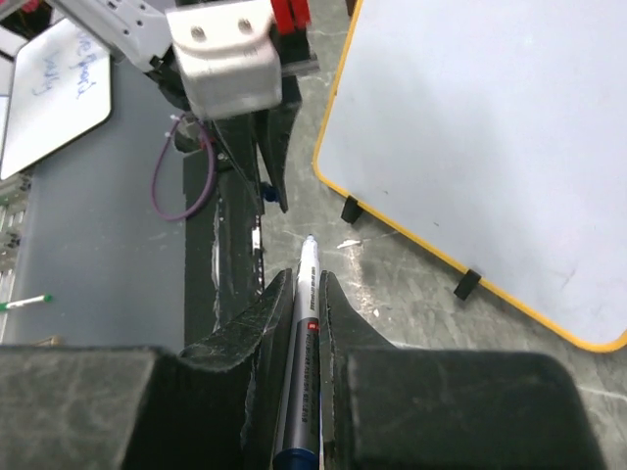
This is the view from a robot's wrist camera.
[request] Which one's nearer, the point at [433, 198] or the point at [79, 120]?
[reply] point at [433, 198]
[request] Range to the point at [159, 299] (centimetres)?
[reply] 53.1
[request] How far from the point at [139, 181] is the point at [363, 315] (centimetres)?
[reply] 43.6
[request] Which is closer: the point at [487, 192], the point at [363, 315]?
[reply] point at [487, 192]
